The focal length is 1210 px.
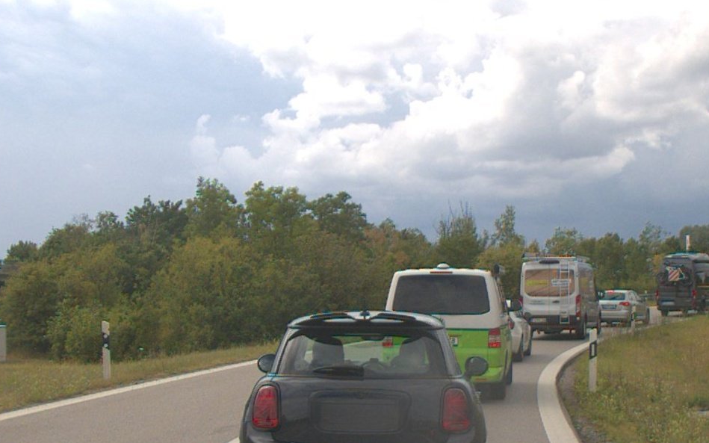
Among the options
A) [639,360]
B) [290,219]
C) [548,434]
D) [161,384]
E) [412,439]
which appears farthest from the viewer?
[290,219]

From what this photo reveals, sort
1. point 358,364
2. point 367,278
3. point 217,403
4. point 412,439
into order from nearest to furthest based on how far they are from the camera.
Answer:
1. point 412,439
2. point 358,364
3. point 217,403
4. point 367,278

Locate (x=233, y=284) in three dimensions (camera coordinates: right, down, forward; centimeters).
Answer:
(-480, 239, 4753)

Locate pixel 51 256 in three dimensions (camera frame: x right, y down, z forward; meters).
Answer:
(-14.05, 1.55, 55.76)

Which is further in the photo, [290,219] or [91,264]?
[290,219]

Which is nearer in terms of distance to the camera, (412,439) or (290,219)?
(412,439)

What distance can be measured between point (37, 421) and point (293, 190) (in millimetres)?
49380

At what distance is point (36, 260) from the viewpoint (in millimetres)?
55103

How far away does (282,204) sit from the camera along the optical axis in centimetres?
6338

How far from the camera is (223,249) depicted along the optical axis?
53.5 metres

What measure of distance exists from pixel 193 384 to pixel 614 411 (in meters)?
8.53

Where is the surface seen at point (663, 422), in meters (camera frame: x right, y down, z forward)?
(3.59, 2.23, 14.00)

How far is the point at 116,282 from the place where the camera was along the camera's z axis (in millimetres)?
59280

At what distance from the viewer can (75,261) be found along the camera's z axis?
56712 millimetres

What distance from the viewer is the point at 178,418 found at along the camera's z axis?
15294 mm

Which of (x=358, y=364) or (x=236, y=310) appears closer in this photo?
(x=358, y=364)

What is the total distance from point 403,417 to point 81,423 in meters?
8.02

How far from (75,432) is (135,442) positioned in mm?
1228

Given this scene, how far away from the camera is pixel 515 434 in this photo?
13744 mm

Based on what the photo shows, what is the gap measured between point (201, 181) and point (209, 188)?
852 mm

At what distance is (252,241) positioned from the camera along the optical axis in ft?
214

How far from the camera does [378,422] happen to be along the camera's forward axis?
776 cm

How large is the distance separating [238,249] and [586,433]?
39.9 m
